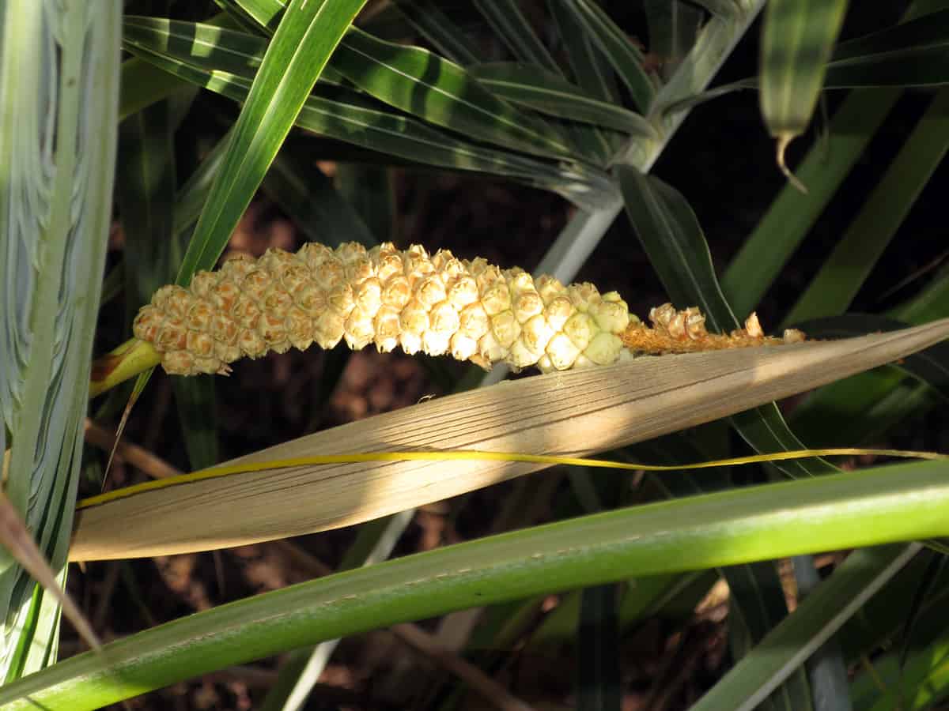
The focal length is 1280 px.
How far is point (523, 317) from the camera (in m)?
0.35
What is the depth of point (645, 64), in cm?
50.1
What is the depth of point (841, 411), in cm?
57.9
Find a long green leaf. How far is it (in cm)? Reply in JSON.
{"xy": [345, 109], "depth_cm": 45.5}
